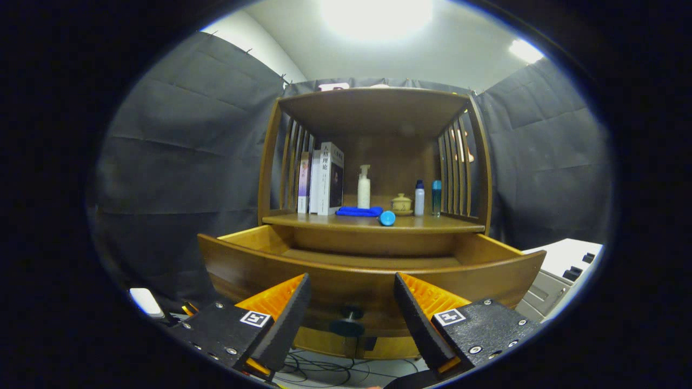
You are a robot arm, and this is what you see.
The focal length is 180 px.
Locate the white pump bottle and estimate the distance from the camera (cm). Write 'skip' for anything that's not in the picture. (x=364, y=187), 58 centimeters
Between the surface at (x=315, y=226) and the surface at (x=490, y=133), how far is it, in cm? A rough figure will do. Reply in plain English. Looks like 160 centimeters.
which of the folded blue cloth and the surface at (x=371, y=95) does the camera see from farther away
Reply in plain English. Write 'skip' for anything that's not in the picture. The folded blue cloth is farther.
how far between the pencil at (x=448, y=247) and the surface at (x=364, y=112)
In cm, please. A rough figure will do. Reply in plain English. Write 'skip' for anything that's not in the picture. skip
Can the camera see the small lidded pot right now? Return a boolean. True
